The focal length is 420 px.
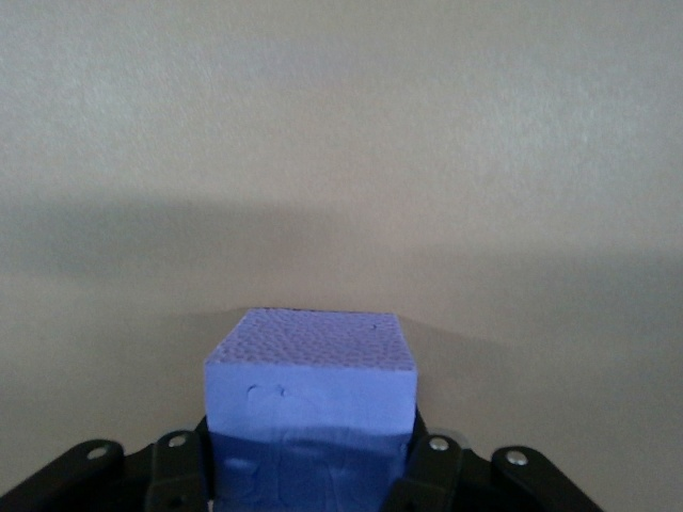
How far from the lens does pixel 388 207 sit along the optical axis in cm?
15.6

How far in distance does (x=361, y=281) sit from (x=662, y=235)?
11.3 centimetres

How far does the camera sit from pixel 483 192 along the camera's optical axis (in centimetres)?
15.3

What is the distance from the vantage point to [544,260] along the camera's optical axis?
15.6cm

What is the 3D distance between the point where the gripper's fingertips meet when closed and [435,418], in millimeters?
48

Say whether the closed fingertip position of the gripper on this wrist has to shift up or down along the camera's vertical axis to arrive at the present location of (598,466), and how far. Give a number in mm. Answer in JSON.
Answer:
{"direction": "down", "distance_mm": 23}

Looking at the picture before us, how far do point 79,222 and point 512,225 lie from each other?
0.169 m

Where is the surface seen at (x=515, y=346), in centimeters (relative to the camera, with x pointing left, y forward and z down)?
(-6.7, 16.2, 3.4)

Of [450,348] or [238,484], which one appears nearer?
[238,484]

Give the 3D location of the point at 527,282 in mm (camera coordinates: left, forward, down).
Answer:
(-70, 158, 8)

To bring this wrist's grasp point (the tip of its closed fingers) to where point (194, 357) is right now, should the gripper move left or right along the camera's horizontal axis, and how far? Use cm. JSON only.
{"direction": "left", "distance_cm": 5.2}

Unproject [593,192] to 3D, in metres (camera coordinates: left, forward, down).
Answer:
(-0.091, 0.151, -0.025)

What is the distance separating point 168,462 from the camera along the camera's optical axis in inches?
4.04

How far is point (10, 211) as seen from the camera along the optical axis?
0.165 m

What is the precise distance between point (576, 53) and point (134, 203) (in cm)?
17.1

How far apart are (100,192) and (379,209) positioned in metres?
0.109

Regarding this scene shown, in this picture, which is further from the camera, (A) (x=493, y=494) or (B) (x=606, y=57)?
(B) (x=606, y=57)

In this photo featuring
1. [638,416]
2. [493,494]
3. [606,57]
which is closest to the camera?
[493,494]

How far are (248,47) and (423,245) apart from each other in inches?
3.82

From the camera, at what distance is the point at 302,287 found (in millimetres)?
163

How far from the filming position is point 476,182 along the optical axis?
152 millimetres

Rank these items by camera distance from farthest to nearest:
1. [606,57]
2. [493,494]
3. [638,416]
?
1. [638,416]
2. [606,57]
3. [493,494]

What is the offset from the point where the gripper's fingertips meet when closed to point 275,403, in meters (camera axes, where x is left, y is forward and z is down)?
(0.008, -0.052, -0.023)

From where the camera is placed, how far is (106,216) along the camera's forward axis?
163mm

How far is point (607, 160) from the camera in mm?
148

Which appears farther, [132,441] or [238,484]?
[132,441]

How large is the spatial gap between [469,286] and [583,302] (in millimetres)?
44
